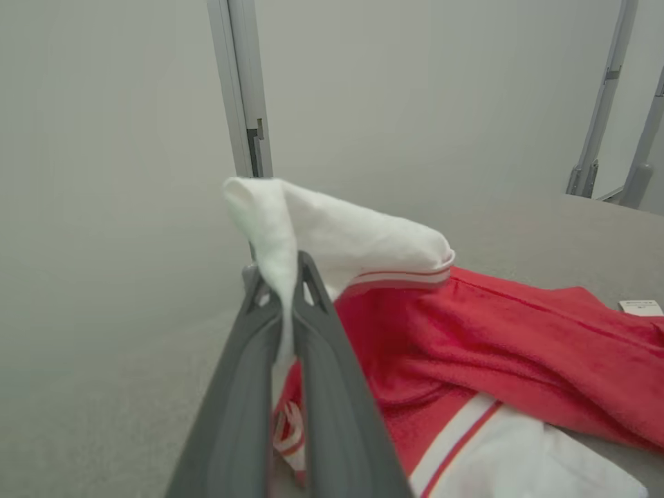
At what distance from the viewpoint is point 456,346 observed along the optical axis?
0.23 m

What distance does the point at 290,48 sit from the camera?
1.672 ft

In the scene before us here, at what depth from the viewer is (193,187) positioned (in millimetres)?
511

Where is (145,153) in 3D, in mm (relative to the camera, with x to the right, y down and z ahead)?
(-262, -135, 448)

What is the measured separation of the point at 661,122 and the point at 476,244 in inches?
41.89

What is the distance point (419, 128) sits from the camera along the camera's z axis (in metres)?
0.71

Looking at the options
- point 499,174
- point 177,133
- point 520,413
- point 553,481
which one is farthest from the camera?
point 499,174

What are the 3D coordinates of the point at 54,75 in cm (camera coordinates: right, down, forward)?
(-32.0, -20.2, 34.7)

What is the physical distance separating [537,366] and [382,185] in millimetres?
548

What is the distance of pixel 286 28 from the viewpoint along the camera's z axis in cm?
49.5

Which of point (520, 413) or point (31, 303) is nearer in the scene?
point (520, 413)

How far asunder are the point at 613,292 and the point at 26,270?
26.03 inches

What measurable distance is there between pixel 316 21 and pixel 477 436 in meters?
0.56

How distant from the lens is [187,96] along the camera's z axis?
45.0cm

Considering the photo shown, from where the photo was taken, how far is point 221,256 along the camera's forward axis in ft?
1.95

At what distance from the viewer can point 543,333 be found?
22.9 cm

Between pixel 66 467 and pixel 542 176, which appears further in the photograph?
pixel 542 176

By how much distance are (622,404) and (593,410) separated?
15 millimetres

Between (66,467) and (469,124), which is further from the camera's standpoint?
(469,124)

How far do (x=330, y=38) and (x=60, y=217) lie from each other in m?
0.48

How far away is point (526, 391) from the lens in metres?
0.21

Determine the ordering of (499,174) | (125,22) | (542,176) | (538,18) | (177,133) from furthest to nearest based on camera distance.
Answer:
1. (542,176)
2. (499,174)
3. (538,18)
4. (177,133)
5. (125,22)

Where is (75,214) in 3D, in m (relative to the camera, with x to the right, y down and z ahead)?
(-0.346, -0.046, 0.419)
